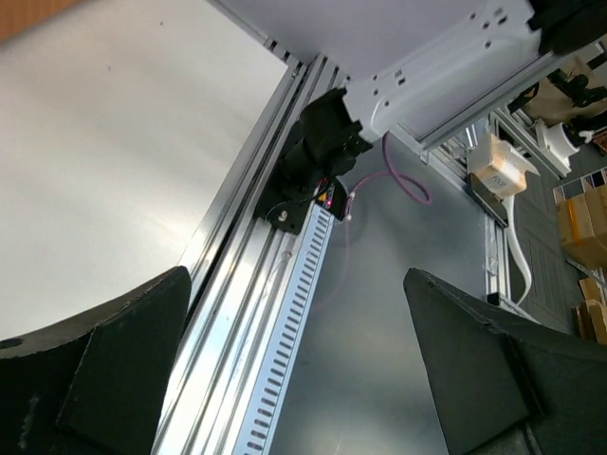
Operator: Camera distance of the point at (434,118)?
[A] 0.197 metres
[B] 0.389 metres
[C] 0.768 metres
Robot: C
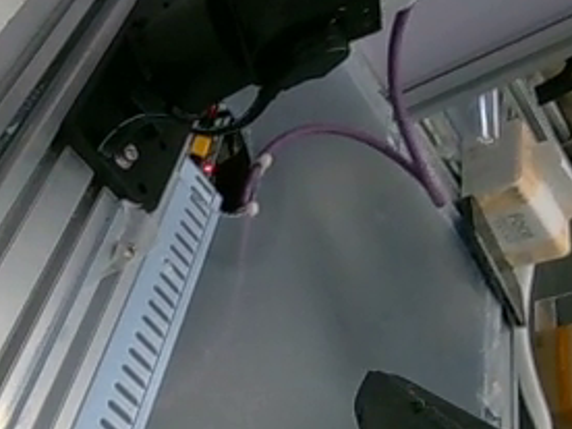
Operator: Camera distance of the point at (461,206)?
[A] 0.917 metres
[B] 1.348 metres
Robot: A
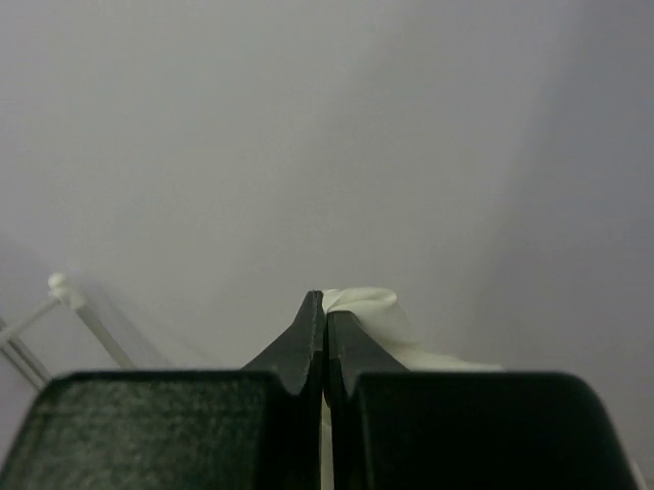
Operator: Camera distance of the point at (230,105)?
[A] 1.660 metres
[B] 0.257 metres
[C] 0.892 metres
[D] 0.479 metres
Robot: D
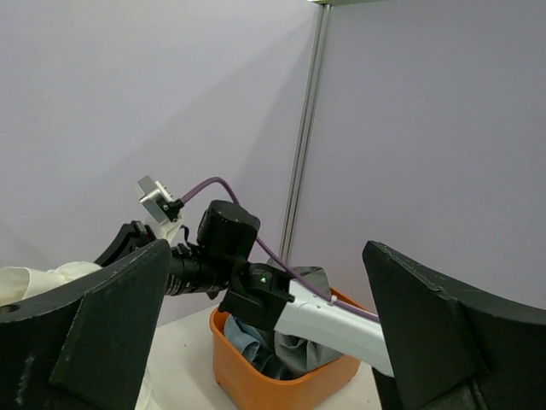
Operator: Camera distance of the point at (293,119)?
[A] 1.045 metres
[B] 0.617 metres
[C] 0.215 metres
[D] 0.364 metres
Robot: A
